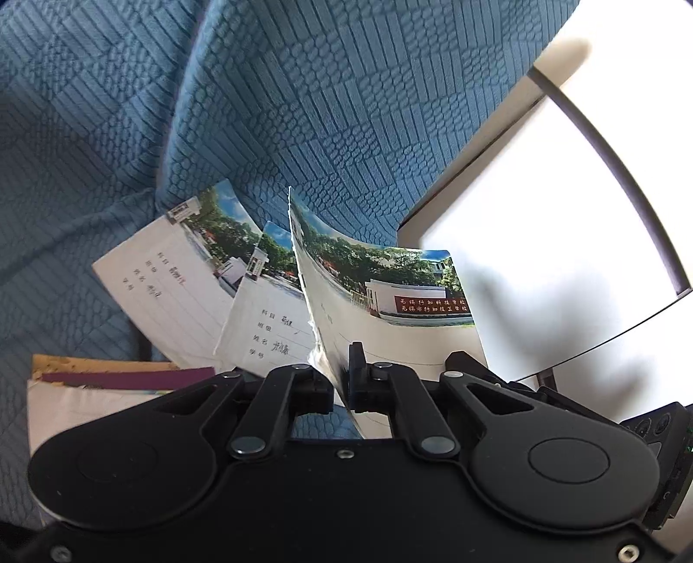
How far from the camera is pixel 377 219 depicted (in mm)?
472

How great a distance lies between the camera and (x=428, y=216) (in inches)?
22.89

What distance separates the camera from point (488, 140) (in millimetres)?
459

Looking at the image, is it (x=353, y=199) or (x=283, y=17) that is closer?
(x=283, y=17)

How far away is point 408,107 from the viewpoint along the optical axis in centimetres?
31.8

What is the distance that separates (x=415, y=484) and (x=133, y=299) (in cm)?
31.1

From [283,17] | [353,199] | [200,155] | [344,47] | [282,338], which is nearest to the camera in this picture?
[283,17]

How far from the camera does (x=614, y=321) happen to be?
296 mm

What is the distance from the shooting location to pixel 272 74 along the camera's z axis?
0.241 meters

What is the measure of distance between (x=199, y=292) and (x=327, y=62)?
0.850 feet

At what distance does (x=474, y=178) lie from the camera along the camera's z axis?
0.495m

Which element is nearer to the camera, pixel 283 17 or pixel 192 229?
pixel 283 17

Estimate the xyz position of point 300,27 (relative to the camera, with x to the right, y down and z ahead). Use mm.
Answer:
(-36, -204, 210)

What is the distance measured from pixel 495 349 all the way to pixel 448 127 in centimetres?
32.9

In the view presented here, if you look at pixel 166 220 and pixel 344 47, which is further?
pixel 166 220

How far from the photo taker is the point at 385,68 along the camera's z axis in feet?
0.885

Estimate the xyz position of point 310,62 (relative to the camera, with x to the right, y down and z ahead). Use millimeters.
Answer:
(-29, -189, 243)

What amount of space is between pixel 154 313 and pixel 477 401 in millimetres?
298

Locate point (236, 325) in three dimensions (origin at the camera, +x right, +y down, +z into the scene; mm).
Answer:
(-110, 53, 316)

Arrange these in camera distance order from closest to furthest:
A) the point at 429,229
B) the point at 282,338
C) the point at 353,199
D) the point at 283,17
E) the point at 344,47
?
the point at 283,17
the point at 344,47
the point at 282,338
the point at 353,199
the point at 429,229

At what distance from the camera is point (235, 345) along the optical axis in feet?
0.999

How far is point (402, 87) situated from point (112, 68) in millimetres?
288

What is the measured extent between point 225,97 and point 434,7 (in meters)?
0.213
